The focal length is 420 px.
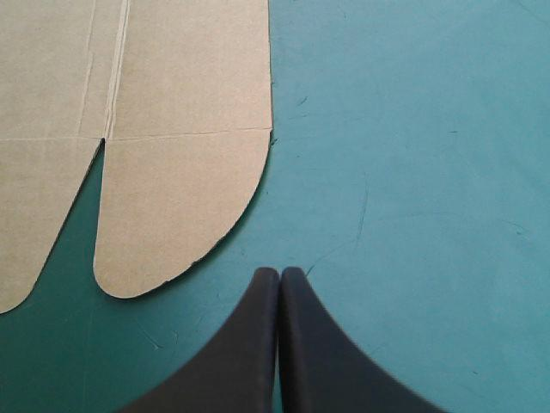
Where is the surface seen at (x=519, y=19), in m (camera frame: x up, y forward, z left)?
(0.105, 0.269, -0.154)

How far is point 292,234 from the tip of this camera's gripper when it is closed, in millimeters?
103

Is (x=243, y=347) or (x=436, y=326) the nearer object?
(x=243, y=347)

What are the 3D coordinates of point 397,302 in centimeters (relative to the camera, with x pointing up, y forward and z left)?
(-5.6, 20.8, -6.0)

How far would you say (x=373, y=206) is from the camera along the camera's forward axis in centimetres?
22.8

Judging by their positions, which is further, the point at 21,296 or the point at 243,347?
the point at 21,296

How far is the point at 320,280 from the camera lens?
21.4 centimetres

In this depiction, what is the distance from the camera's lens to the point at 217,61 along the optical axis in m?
0.27

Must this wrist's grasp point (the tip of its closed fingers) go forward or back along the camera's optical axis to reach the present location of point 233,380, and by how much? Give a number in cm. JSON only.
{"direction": "back", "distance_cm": 5.5}

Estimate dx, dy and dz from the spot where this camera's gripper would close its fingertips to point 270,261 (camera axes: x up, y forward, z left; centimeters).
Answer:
(-0.7, 9.7, 0.3)

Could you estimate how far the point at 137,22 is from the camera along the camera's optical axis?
11.43 inches

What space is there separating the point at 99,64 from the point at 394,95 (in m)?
0.19

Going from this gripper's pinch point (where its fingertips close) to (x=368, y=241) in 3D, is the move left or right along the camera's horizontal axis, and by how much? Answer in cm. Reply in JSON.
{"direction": "right", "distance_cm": 4.7}

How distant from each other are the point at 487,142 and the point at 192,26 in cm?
19.8

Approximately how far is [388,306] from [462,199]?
0.07 metres

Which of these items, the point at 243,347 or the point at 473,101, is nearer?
the point at 243,347

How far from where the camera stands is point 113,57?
0.28 meters

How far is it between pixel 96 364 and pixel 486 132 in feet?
0.78

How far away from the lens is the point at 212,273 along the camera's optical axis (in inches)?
8.66

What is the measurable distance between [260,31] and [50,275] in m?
0.19

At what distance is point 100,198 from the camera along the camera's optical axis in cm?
24.1

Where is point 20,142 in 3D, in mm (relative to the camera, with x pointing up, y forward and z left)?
(27, 259, 153)

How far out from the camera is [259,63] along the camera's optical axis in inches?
10.60

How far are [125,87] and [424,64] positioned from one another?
0.610 ft

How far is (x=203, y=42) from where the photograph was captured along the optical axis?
0.28 meters
